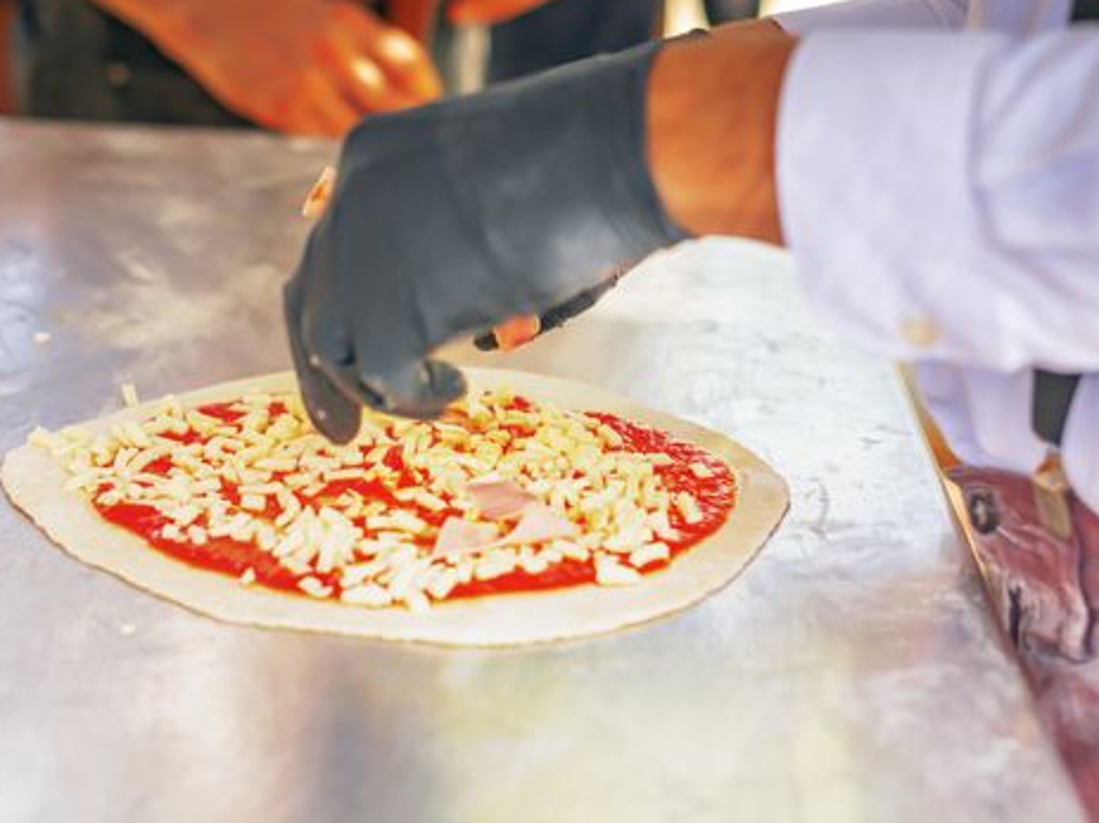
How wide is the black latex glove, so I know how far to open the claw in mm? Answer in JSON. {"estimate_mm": 91}
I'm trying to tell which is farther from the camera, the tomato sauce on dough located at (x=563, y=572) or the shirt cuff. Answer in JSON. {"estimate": "tomato sauce on dough"}
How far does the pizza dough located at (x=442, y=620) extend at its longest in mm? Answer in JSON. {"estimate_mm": 292}
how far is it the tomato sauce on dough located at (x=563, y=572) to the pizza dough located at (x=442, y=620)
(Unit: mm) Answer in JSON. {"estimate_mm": 59}
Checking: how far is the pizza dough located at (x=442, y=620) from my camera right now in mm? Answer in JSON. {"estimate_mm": 864}
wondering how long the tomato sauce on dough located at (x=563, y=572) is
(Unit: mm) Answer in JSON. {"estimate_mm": 262}
